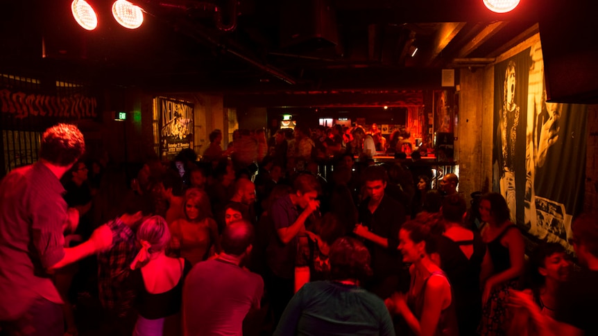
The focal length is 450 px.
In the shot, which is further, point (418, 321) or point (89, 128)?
point (89, 128)

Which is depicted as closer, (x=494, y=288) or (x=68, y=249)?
(x=68, y=249)

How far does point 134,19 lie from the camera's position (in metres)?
4.57

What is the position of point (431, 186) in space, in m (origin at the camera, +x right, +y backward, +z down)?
(2.65, -9.02, 0.36)

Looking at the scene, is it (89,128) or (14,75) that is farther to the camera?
(89,128)

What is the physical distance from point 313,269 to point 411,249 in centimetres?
108

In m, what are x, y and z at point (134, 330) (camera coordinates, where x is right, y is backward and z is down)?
(-1.04, -2.85, 1.03)

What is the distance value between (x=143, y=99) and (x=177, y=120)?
147 inches

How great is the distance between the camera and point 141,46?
28.1 feet

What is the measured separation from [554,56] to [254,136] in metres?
7.10

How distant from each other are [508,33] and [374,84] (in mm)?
4102

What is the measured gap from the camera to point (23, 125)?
838 centimetres

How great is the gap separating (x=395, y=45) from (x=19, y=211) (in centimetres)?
774

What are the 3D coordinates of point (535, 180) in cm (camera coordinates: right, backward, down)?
(338, -644, 18)

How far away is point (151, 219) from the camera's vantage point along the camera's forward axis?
2.95m

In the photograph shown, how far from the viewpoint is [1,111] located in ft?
25.7

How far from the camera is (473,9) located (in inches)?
175

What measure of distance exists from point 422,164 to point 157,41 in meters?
5.62

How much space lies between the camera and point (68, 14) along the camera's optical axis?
4.20 m

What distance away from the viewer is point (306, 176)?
12.6ft

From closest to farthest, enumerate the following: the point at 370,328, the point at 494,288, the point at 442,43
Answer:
the point at 370,328 < the point at 494,288 < the point at 442,43

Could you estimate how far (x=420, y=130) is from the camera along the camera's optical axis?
66.3 ft

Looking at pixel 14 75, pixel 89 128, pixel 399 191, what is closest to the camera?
pixel 399 191
